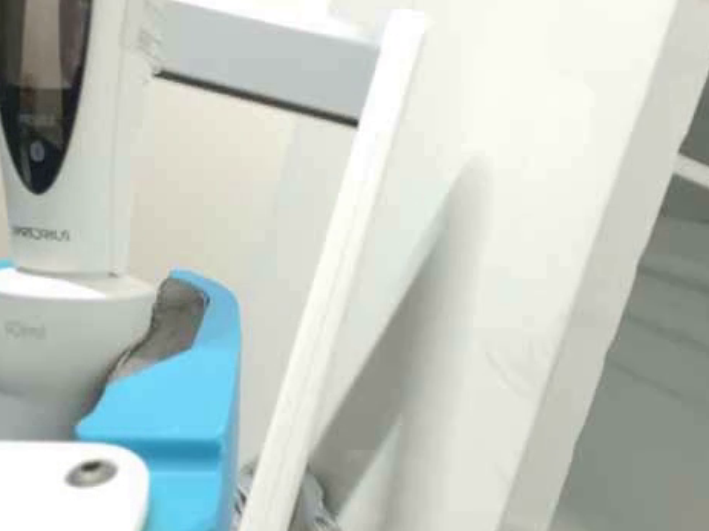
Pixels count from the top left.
Q: Of the surface at (319, 112) and the pipette at (65, 207), which has the smaller depth? Use a full sentence.
A: Comparing the surface at (319, 112) and the pipette at (65, 207), the smaller distance from the camera belongs to the pipette at (65, 207).
Q: Determine whether the surface at (258, 37) is located at a distance greater than 20 centimetres from the camera.
A: yep
Q: Estimate how far the surface at (319, 112) lies from the pipette at (65, 207) in the physical scene. Report lengths in centimetres. Use a full sentence.
A: From the pipette at (65, 207) to the surface at (319, 112) it is 25 centimetres.
Q: the surface at (562, 72) or the surface at (432, 65) nearer to camera
Use a full sentence.
A: Between the surface at (562, 72) and the surface at (432, 65), the lens is nearest to the surface at (562, 72).
Q: What's the depth of the surface at (524, 293) in this frame (centimetres)? Use a full sentence.
A: Looking through the camera, the surface at (524, 293) is about 32 centimetres away.
